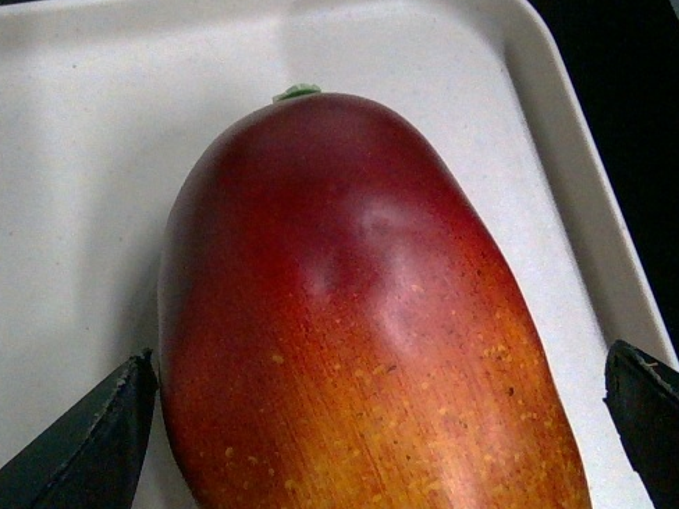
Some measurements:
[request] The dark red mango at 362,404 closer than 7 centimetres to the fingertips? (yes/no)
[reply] Yes
